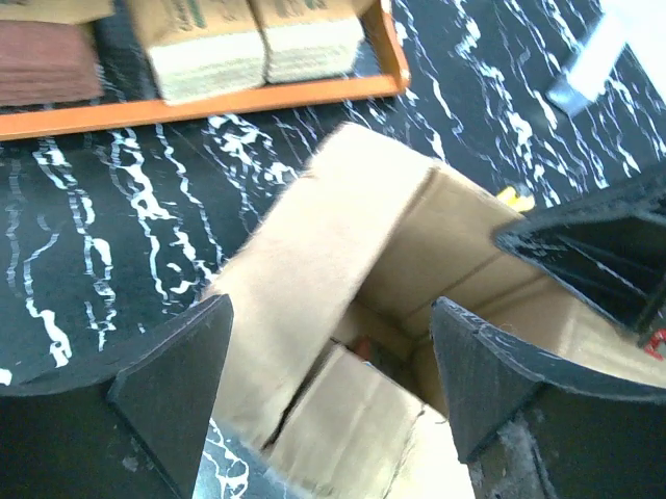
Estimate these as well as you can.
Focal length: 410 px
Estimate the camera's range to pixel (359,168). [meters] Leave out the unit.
0.198

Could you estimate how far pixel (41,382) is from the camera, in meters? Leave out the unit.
0.071

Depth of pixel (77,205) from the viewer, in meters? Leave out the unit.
0.370

